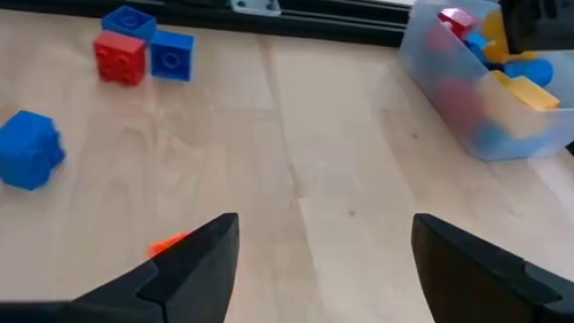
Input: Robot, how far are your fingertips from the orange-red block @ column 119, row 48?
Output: 23.6 centimetres.
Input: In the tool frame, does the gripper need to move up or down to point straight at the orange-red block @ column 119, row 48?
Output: Up.
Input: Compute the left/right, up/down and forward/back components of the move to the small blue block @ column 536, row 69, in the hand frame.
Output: 21.9 centimetres right, 1.7 centimetres up, 25.8 centimetres forward.
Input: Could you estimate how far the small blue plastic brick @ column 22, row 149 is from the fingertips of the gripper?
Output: 18.1 centimetres.
